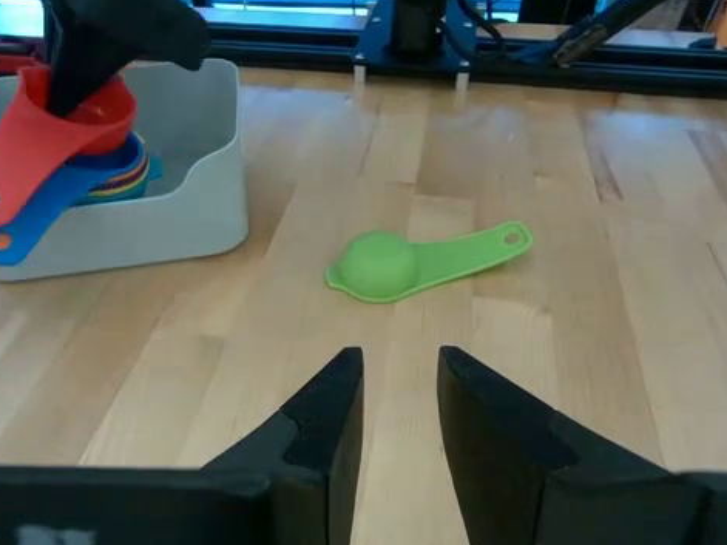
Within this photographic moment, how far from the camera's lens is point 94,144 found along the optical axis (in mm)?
269

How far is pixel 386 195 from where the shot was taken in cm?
39.3

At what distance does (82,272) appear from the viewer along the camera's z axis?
1.093ft

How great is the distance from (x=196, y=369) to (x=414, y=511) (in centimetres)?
14.0

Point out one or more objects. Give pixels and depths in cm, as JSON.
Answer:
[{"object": "green cup", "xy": [386, 269], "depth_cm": 31.2}]

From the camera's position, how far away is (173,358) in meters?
0.285

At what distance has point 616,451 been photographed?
6.3cm

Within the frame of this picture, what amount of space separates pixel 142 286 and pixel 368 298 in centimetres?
14.9

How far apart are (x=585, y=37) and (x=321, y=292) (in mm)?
370

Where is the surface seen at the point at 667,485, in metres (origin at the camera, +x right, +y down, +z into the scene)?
(0.024, 0.017, 0.039)

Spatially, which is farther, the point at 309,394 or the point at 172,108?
the point at 172,108

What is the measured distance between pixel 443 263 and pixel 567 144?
19.6cm

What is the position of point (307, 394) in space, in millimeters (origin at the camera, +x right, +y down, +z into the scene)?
(-9, 20, 80)

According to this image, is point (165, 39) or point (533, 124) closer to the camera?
point (165, 39)

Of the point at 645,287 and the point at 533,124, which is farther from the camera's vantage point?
the point at 533,124

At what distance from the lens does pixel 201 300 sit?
0.317 metres

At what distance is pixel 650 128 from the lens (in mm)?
463

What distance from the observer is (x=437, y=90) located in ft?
1.686
